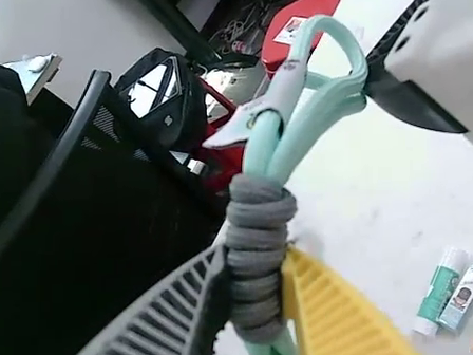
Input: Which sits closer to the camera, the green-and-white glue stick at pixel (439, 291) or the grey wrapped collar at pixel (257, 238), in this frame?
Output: the grey wrapped collar
